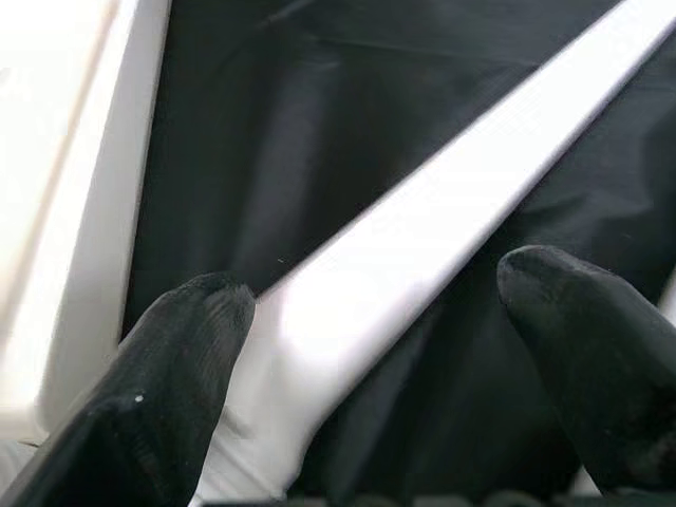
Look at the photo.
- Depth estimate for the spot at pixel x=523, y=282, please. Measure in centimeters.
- Roughly 9.1 centimeters
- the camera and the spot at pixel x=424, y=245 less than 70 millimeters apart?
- Nope
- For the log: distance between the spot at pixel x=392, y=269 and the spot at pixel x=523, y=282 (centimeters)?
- Roughly 4.8 centimeters
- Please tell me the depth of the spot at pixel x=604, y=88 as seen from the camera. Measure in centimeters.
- Roughly 18.7 centimeters
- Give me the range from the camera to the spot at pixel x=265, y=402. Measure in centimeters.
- Roughly 10.6 centimeters
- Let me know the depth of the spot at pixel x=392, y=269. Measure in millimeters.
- Roughly 133 millimeters
